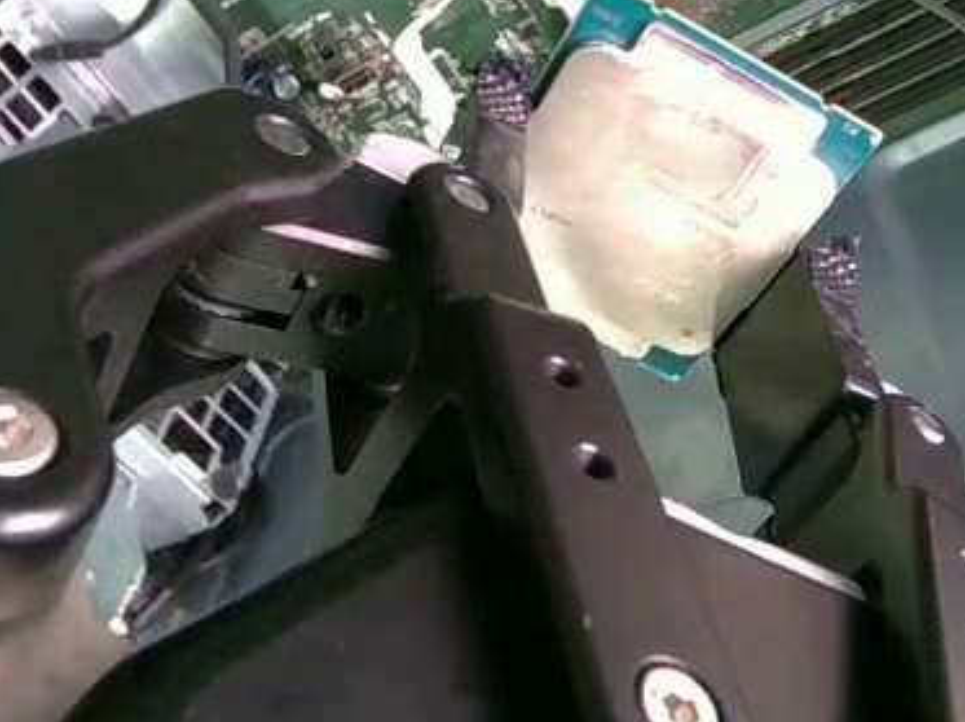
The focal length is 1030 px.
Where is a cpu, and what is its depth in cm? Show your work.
Pixel: (689, 174)
Edge pixels: (534, 115), (782, 260)
Size in pixels = √((782 − 534)² + (260 − 115)²) = 287 px
Real size ≈ 4.1 cm
Distance = focal length × real size ÷ size in pixels = 1030 × 4.1 ÷ 287 = 14.7 cm
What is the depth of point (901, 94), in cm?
31.8
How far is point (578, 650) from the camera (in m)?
0.063
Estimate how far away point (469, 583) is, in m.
0.072
